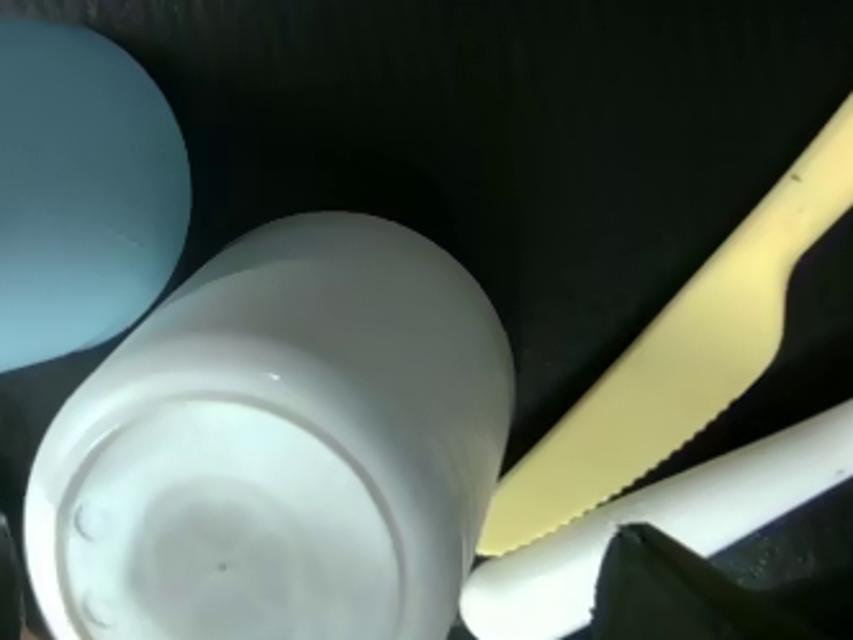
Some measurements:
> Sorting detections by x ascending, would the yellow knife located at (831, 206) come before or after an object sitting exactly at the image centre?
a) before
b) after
b
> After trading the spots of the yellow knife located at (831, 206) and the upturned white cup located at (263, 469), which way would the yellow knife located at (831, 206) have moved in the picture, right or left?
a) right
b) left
b
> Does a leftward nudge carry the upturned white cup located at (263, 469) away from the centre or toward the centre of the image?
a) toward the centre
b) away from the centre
b
